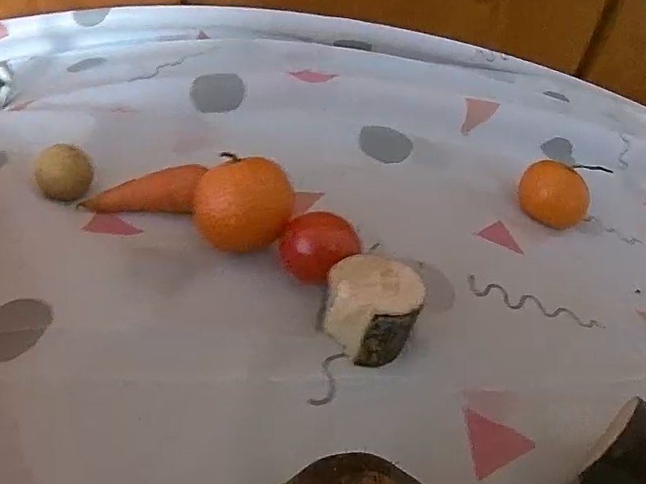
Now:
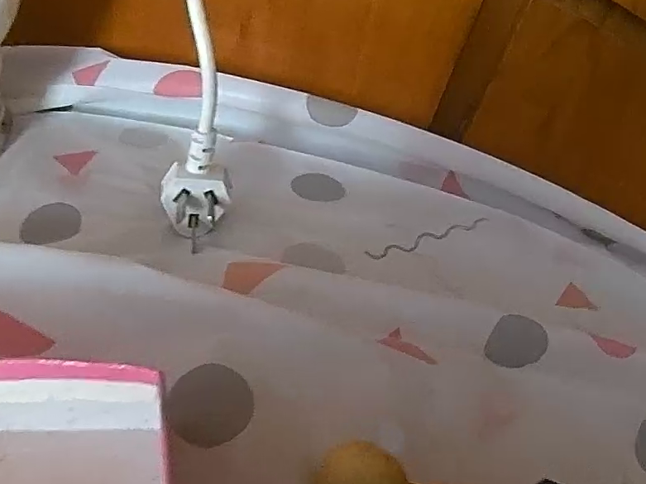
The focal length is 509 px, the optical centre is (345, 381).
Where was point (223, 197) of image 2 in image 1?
[7, 79]
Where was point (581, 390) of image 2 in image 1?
[288, 114]
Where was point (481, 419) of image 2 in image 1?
[181, 138]
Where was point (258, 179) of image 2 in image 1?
[41, 73]
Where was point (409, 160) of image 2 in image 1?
[164, 32]
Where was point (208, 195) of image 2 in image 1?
out of view
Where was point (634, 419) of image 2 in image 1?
[354, 126]
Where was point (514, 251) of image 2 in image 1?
[243, 58]
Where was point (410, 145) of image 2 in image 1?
[156, 19]
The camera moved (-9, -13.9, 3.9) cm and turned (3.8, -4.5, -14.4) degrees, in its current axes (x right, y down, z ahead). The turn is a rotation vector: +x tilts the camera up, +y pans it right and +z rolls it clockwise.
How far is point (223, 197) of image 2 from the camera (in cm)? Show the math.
Same point in image 1: (7, 79)
Lens distortion: too large to triangulate
Estimated depth ~ 21.5 cm
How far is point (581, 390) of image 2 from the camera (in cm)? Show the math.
Same point in image 1: (288, 114)
Lens distortion: too large to triangulate
Estimated depth ~ 22.9 cm
